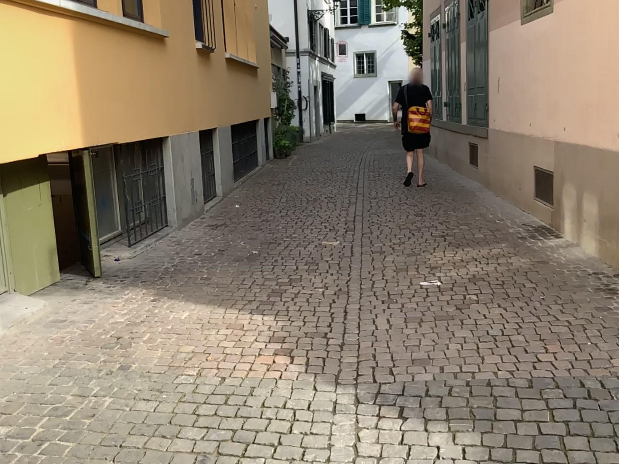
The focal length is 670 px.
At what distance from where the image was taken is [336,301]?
4854 millimetres

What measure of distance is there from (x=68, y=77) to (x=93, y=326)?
1.77m

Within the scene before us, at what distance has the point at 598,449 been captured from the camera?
2689 mm

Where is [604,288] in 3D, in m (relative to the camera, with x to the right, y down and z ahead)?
(2.12, 0.41, 4.74)

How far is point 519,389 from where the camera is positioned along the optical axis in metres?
3.28

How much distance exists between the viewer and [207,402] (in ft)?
10.7

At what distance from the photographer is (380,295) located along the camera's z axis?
495 centimetres

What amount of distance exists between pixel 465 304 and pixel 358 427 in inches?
73.1

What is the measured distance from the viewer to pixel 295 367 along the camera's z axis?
12.2ft

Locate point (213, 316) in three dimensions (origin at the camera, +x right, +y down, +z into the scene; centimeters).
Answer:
(-64, 57, 454)

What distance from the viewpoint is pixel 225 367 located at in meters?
3.70

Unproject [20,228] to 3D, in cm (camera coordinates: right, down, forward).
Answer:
(-185, -2, 437)

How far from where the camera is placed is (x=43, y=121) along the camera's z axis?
4.57 meters

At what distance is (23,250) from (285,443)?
245 centimetres

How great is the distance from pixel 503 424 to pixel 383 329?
136 cm

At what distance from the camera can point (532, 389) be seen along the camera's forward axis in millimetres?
3265
